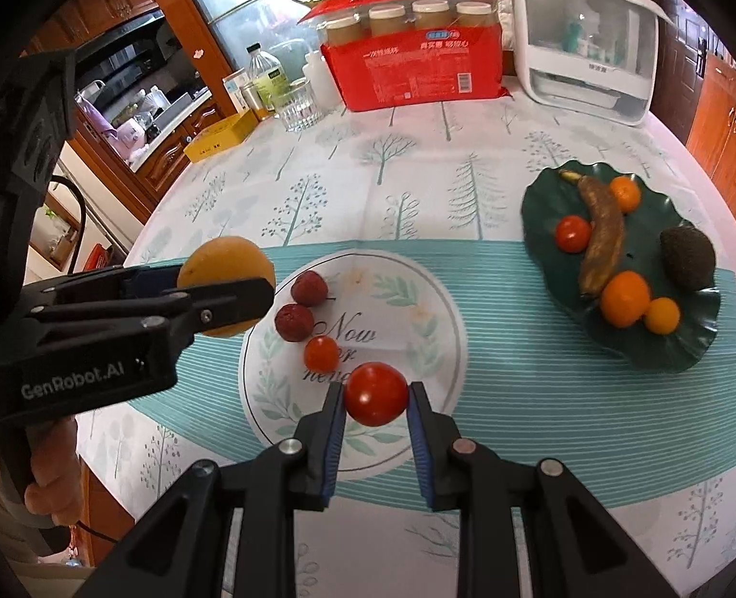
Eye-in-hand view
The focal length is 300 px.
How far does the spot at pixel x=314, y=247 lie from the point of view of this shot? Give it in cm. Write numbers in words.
Thirty centimetres.
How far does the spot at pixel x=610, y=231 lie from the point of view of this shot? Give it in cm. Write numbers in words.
Eighteen centimetres.
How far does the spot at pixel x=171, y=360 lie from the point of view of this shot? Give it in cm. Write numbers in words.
Six centimetres.
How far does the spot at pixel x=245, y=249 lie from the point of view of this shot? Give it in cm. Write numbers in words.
Thirteen centimetres.
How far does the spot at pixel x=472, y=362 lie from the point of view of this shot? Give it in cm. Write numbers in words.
Twenty centimetres.
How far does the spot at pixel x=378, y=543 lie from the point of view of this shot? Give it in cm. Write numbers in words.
Fifteen centimetres.
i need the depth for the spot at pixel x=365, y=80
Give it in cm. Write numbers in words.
Thirty-nine centimetres.
